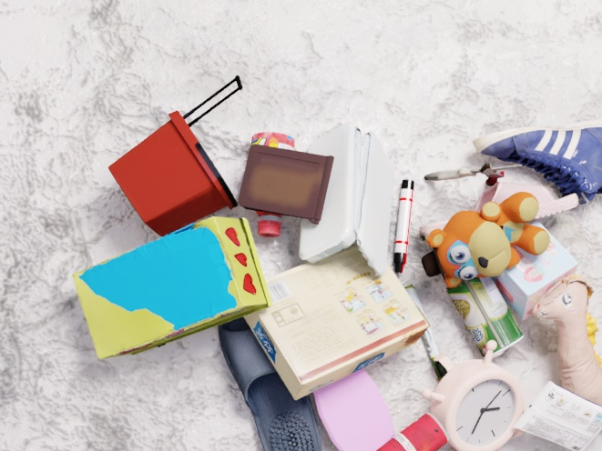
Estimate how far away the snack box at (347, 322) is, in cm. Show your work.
Opposite edges: (262, 348), (401, 283)
True size ≈ 20.5 cm
Apparent size = √((401 − 262)² + (348 − 283)²) = 153 px
Focal length ≈ 840 px
Depth = focal length × true size ÷ apparent size = 840 × 20.5 ÷ 153 = 112.5 cm
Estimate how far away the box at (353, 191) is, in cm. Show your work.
Opposite edges: (345, 124), (333, 255)
True size ≈ 18.0 cm
Apparent size = √((345 − 333)² + (255 − 124)²) = 132 px
Depth = focal length × true size ÷ apparent size = 840 × 18.0 ÷ 132 = 114.5 cm
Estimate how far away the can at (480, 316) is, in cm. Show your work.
Opposite edges: (467, 281), (505, 351)
True size ≈ 11.6 cm
Apparent size = √((505 − 467)² + (351 − 281)²) = 80 px
Depth = focal length × true size ÷ apparent size = 840 × 11.6 ÷ 80 = 121.8 cm
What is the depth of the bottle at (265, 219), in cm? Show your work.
Opposite edges: (272, 132), (272, 238)
True size ≈ 14.6 cm
Apparent size = 238 − 132 = 106 px
Depth = focal length × true size ÷ apparent size = 840 × 14.6 ÷ 106 = 115.7 cm
